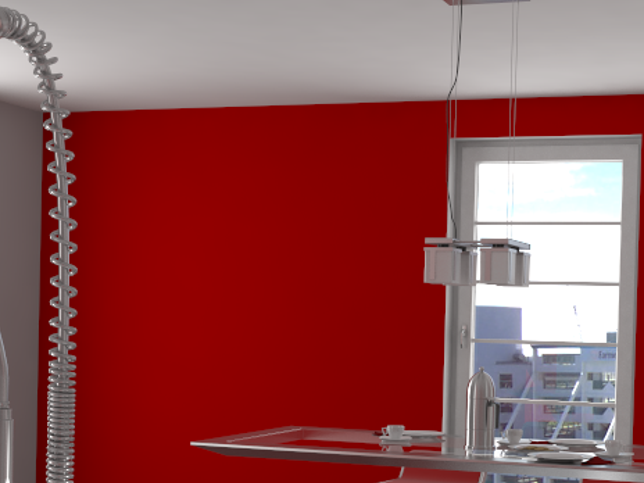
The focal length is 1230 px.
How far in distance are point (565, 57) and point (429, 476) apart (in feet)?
6.31

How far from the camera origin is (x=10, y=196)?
7200mm

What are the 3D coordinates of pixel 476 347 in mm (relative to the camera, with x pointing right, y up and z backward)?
(814, -557, -6433)

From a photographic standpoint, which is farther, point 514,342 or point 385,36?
point 514,342

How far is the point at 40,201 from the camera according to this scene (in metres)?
7.45

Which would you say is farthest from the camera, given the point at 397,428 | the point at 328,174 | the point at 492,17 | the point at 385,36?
the point at 328,174

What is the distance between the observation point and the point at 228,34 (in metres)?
5.23

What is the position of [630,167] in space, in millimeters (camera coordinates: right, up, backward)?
(1559, 380, -6153)

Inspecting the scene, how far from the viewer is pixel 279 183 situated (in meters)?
6.83

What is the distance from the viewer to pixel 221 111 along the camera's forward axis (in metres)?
7.00

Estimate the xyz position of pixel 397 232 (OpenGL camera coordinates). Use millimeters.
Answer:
(401, 47, -6531)

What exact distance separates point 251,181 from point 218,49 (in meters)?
1.46

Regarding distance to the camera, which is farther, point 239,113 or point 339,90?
point 239,113

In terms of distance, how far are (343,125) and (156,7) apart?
6.58ft

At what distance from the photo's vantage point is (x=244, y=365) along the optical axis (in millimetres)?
6840

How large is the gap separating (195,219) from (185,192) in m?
0.17

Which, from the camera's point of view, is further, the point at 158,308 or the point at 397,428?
the point at 158,308

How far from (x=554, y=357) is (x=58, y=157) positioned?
4.90 meters

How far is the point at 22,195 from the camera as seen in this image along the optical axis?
7299mm

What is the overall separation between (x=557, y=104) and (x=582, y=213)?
0.56m

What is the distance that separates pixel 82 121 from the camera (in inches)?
290

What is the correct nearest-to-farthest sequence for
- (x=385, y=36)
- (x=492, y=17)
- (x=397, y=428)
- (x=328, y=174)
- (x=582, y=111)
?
(x=397, y=428) → (x=492, y=17) → (x=385, y=36) → (x=582, y=111) → (x=328, y=174)

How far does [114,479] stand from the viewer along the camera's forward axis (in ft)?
23.4
